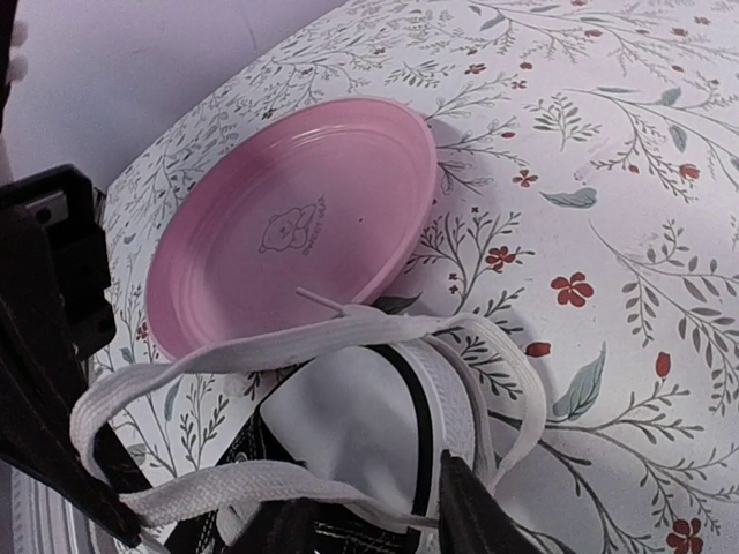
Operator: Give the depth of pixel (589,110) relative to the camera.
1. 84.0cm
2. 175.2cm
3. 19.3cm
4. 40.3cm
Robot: 3
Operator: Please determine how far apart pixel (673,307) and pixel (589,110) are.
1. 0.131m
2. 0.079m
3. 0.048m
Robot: 1
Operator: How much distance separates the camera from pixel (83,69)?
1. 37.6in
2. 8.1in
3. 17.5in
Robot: 3
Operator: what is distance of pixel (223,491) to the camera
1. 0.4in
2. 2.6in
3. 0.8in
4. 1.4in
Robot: 2
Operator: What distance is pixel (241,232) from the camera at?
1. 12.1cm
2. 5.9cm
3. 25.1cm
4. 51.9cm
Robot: 3
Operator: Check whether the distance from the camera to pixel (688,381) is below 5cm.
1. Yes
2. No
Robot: 2
